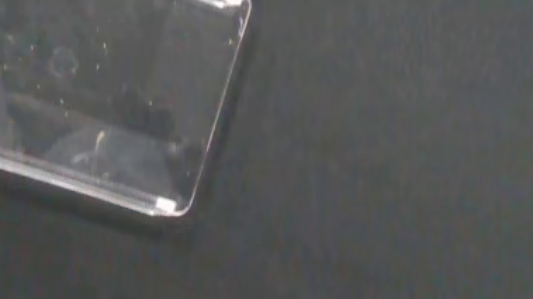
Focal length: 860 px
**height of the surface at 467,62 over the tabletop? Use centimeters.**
approx. 0.0 centimeters

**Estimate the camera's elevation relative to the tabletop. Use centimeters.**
approx. 30.8 centimeters

